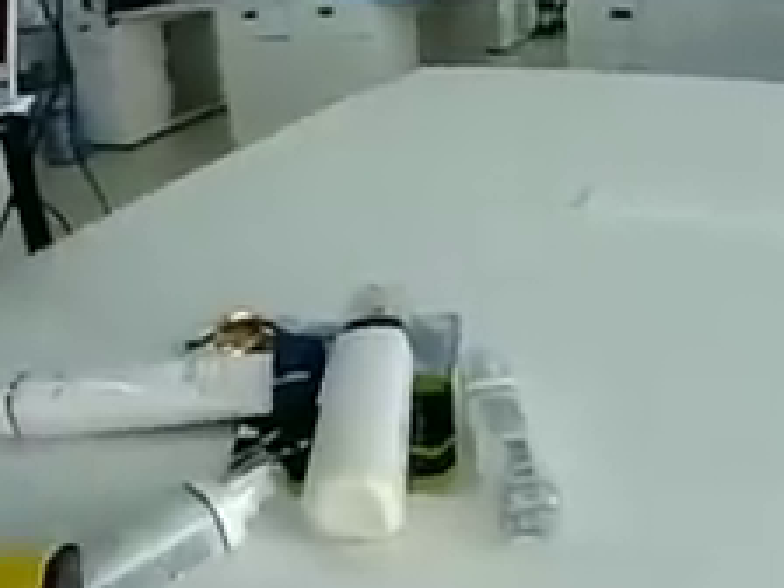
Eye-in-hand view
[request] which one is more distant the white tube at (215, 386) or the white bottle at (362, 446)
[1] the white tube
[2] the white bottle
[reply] 1
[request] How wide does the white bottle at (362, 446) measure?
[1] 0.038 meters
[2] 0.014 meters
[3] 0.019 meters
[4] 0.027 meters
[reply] 1
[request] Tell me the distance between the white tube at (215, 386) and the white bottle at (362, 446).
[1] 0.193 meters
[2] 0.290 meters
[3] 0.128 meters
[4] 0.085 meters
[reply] 3
